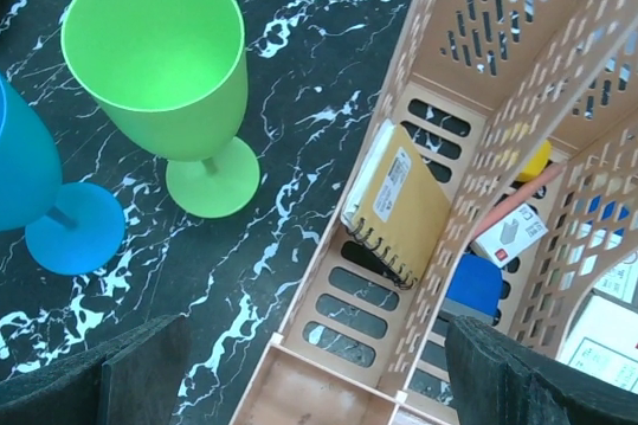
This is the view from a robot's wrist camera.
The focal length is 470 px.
Operator: How far in front of the tool tip does the peach slotted desk organizer at (595, 65) sit along the approach axis, ignoring sideways offset? Use cm. Digits only.
Robot: 10.2
Operator: from the fingertips, is the notebook at (397, 208) under 13 centimeters away
Answer yes or no.
Robot: no
Operator: Could you work out how far sideways the hand needs to shift to line up with the peach slotted desk organizer at (595, 65)? Use cm. Digits only. Count left as positive.
Robot: -11.6
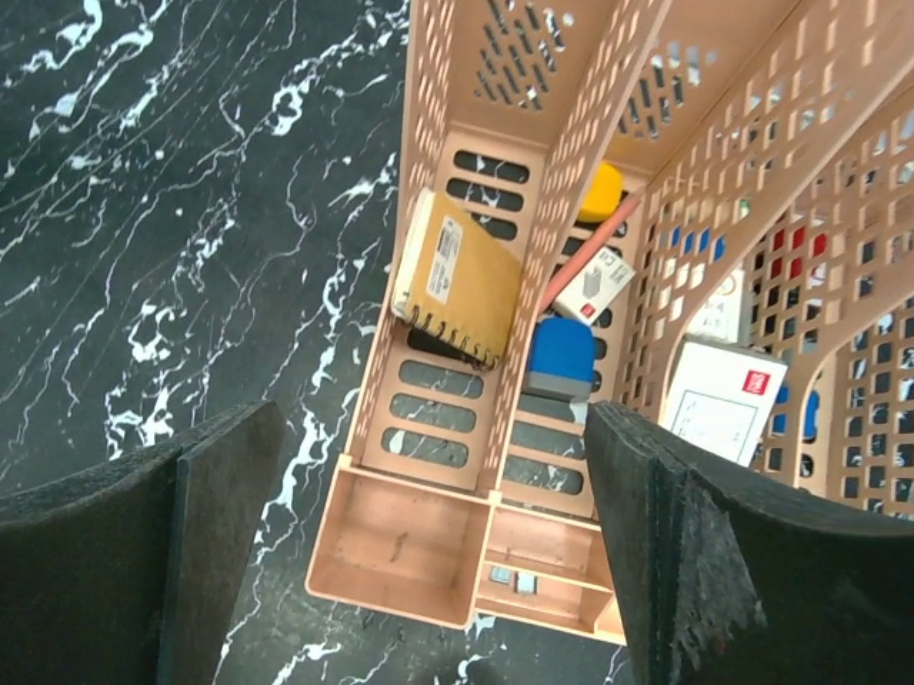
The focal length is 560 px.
Operator: How far in front of the tool tip does the notebook at (459, 277) sit along the approach axis, ignoring sideways offset? Use cm. Digits only.
Robot: 16.7
Operator: from the fingertips, is the peach slotted organizer at (757, 117) under 44 centimeters away
Answer yes or no.
Robot: yes
Operator: Could you work out how far sideways the hand needs to shift to line up with the notebook at (459, 277)? Use cm. Digits only. Count left as positive.
Robot: -1.2
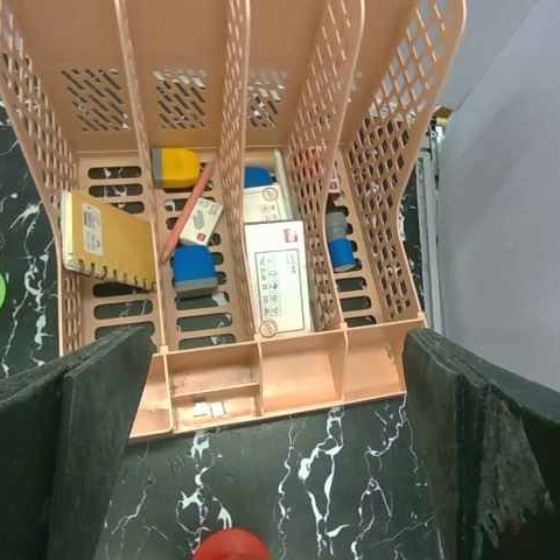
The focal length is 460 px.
Operator: How far in front of the tool tip does the notebook at (107, 245) sit along the approach axis, ignoring sideways offset? Use cm. Digits only.
Robot: 22.5
Operator: from the fingertips, is the peach slotted desk organizer at (331, 82) under 10 centimeters away
Answer yes or no.
Robot: no
Operator: Could you work out how far sideways the hand needs to shift to line up with the notebook at (107, 245)? Use cm. Digits only. Count left as positive.
Robot: +16.7
